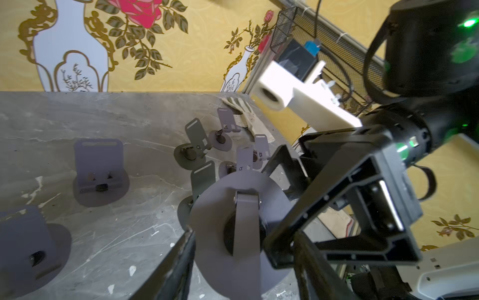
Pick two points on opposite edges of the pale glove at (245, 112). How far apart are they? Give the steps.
True size: about 26.2 cm
Opposite edges: (231, 97), (271, 142)
Size in the image = sqrt((271 - 231)^2 + (142 - 97)^2) = 60 px
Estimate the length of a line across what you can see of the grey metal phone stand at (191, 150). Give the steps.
True size: about 11.1 cm
Opposite edges: (183, 168), (202, 127)
Size in the image = sqrt((202 - 183)^2 + (168 - 127)^2) = 45 px
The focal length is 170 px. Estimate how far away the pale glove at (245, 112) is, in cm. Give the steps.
Distance = focal length * true size / size in the image = 170 * 26.2 / 60 = 74.2 cm
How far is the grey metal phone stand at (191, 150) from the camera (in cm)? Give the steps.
Distance = focal length * true size / size in the image = 170 * 11.1 / 45 = 41.9 cm
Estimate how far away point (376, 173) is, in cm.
9.4
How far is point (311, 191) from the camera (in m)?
0.103
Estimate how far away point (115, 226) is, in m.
0.290
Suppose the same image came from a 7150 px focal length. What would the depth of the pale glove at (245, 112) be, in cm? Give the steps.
Distance = focal length * true size / size in the image = 7150 * 26.2 / 60 = 3122.2 cm
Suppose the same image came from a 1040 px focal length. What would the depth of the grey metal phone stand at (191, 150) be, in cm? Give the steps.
Distance = focal length * true size / size in the image = 1040 * 11.1 / 45 = 256.5 cm
